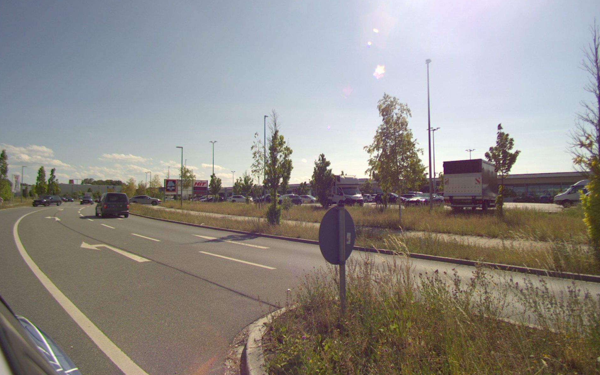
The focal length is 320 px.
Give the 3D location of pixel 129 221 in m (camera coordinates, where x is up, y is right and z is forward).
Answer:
(-2.17, -11.35, 20.93)

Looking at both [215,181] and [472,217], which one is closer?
[472,217]

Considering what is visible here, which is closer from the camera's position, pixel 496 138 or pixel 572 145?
pixel 572 145

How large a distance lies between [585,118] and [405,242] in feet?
17.5

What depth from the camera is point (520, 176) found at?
238ft

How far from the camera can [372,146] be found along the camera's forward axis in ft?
60.4

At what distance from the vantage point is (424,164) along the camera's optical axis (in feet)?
54.7

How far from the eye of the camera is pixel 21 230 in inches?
552

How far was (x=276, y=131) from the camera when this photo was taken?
14.7 m

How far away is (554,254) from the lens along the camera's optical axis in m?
7.02

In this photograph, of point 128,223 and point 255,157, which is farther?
point 255,157

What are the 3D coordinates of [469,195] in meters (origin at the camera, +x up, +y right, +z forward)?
(-0.52, 10.78, 20.23)

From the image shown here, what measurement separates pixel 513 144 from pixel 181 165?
105 ft

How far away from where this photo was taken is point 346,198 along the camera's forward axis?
29386mm

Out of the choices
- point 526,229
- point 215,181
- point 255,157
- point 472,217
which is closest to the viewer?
point 526,229

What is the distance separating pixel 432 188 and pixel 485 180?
11.2 ft

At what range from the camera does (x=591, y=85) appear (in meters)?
7.43

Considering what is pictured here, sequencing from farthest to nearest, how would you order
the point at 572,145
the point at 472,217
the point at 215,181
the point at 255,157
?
1. the point at 215,181
2. the point at 255,157
3. the point at 472,217
4. the point at 572,145

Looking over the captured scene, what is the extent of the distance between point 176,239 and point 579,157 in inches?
477

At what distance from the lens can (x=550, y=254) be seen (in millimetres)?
7976

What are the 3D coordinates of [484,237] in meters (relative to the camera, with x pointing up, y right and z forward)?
(-1.87, 7.11, 12.31)

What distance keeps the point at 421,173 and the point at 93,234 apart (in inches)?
609

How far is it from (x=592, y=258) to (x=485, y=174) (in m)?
14.1
